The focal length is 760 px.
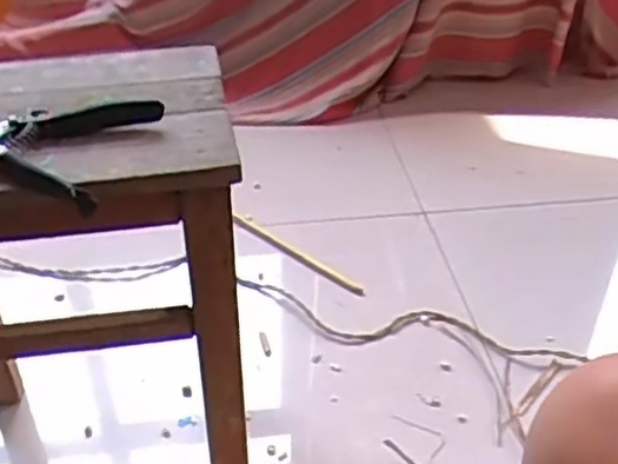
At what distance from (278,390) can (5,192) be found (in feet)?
1.775

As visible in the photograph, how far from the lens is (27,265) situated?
1.198 metres

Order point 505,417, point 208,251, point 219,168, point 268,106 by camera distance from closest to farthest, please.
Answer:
1. point 219,168
2. point 208,251
3. point 505,417
4. point 268,106

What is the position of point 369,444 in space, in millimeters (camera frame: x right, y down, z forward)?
(73, 260, 931)

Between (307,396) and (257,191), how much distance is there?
556 millimetres

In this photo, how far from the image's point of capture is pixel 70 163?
599 mm

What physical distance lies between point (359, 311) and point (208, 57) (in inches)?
20.46

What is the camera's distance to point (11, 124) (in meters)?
0.624

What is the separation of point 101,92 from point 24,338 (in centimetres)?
24.2

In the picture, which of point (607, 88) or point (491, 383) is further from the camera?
point (607, 88)

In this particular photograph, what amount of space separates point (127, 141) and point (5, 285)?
69.9 cm

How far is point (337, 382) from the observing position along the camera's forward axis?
102.3 centimetres

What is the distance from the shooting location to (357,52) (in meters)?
1.764

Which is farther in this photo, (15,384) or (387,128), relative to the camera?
(387,128)

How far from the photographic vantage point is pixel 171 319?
70.2 centimetres

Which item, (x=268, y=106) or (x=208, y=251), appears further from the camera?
(x=268, y=106)

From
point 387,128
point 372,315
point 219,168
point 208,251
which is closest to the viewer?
point 219,168

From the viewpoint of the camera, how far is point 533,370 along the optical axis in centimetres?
103.7

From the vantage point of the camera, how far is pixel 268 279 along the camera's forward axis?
1176 mm

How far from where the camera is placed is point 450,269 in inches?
57.91

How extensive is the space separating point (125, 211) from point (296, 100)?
4.126 ft

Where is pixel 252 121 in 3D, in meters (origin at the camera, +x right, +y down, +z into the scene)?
(-0.130, -0.252, 1.733)

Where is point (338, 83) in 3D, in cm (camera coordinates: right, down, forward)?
(7.0, -35.8, 182.8)
